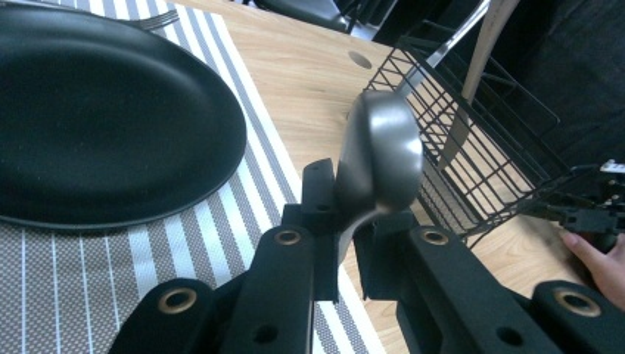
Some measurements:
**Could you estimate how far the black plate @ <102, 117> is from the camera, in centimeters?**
23.7 cm

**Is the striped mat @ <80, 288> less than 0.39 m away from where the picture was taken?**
yes

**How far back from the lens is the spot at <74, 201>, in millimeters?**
189 mm

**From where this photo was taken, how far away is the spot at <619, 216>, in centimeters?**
40.0 cm

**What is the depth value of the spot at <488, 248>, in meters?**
0.384 m

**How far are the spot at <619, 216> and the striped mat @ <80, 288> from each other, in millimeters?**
564 mm

